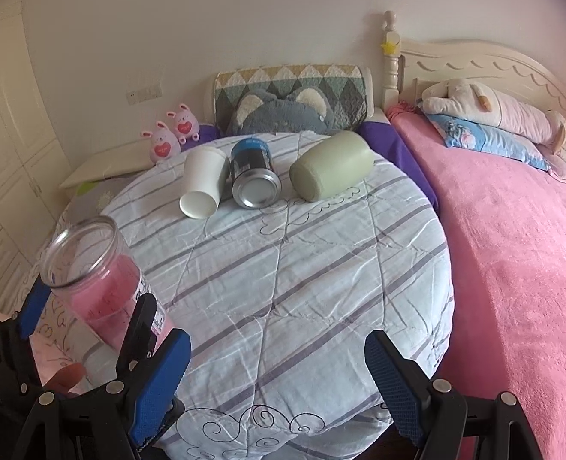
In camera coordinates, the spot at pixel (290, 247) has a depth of 295 mm.
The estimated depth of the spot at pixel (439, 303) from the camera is 235 mm.
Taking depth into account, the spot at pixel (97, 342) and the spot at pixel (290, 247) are 244 mm apart.
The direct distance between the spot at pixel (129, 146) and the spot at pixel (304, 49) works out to 1171 mm.
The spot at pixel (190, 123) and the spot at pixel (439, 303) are 1030 mm apart.
